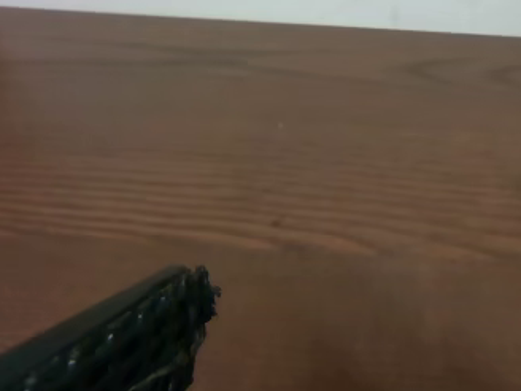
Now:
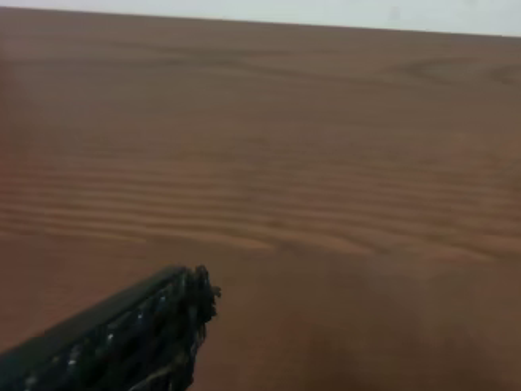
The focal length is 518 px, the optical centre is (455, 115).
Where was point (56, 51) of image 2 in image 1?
[57, 51]
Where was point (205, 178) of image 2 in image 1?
[207, 178]
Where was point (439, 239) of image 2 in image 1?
[440, 239]
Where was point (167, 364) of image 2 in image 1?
on the gripper
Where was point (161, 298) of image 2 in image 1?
on the gripper
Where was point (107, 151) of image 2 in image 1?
[108, 151]
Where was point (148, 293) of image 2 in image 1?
on the gripper
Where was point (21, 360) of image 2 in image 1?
on the gripper
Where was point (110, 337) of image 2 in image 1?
on the gripper
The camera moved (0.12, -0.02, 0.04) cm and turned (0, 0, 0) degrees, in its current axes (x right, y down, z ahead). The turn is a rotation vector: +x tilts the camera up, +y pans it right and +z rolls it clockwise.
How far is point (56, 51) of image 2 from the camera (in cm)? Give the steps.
Match in image 1: (57, 51)
Lens distortion: too large to triangulate
Depth by eye ~ 51.3 cm
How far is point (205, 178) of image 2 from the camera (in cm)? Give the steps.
Match in image 1: (207, 178)
Lens distortion: small
Without the rotation = (207, 178) rotated by (0, 0, 0) degrees = (207, 178)
Parallax in x = 207 - 205 = 2 px, too small to triangulate
Depth by eye ~ 36.8 cm
